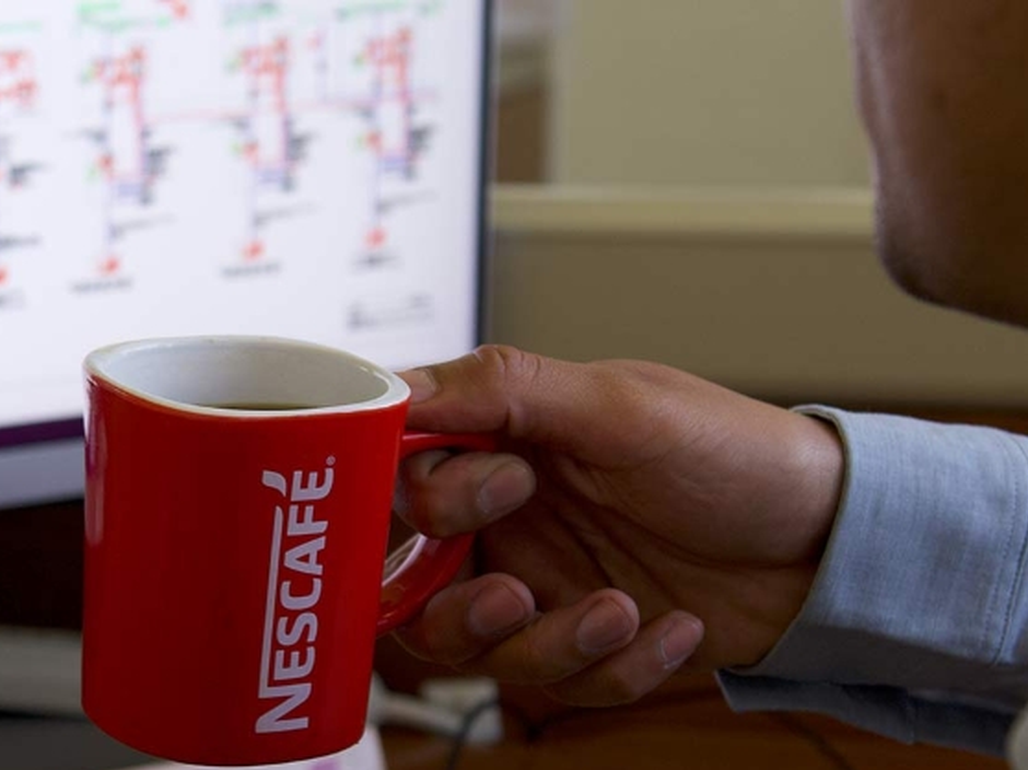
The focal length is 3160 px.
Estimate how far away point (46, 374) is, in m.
1.071
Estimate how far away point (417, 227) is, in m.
1.132
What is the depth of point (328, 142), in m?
1.100
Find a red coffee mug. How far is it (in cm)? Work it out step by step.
Location: (245, 546)
Opposite edges: (223, 763), (262, 339)
Span in pixels = √((262 - 223)² + (763 - 339)²) = 426 px
Physical span ≈ 10.8 cm
Depth = focal length × physical span / span in pixels = 3160 × 10.8 / 426 = 80.1 cm
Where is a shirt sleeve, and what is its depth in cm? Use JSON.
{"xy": [958, 575], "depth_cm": 95.8}
